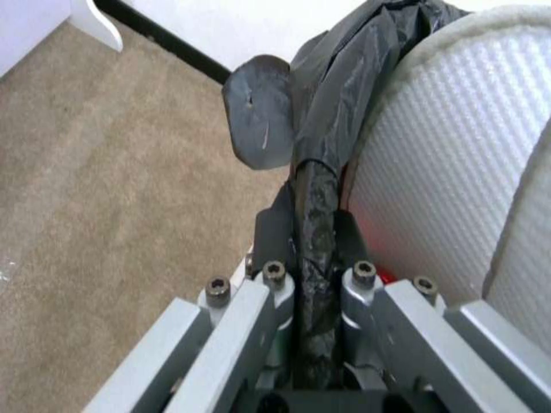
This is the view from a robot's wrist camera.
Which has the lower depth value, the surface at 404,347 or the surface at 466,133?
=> the surface at 404,347
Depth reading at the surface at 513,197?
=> 12.3 cm
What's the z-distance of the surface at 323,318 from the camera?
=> 9.5 cm
